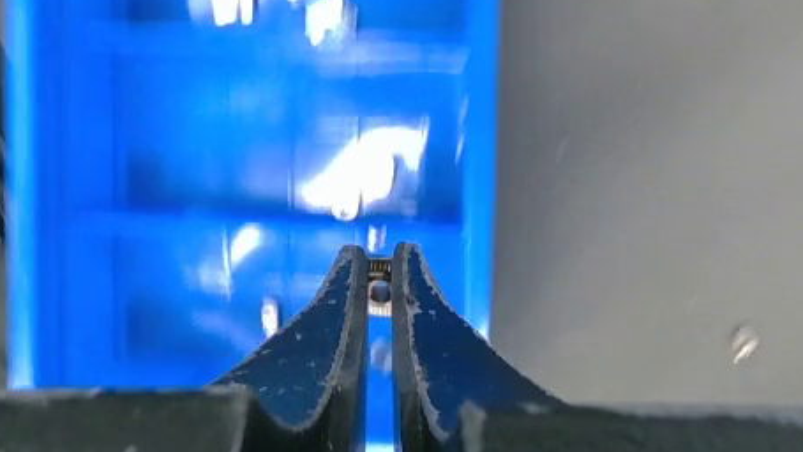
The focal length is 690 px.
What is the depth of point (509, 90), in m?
0.34
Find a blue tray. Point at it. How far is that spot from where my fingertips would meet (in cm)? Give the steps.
Where the fingertips would meet: pixel (383, 258), depth ≈ 14.9 cm
Blue tray: pixel (230, 115), depth ≈ 35.4 cm
Forward = object depth − fingertip depth = 35.4 − 14.9 = 20.5 cm
Right of the fingertips ≈ -8.3 cm
Down from the fingertips ≈ -4.5 cm
Straight-line distance = √(forward² + right² + down²) = √(20.5² + (-8.3)² + (-4.5)²) = 22.6 cm
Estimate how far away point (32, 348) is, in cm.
29.1
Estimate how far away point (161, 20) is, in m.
0.35
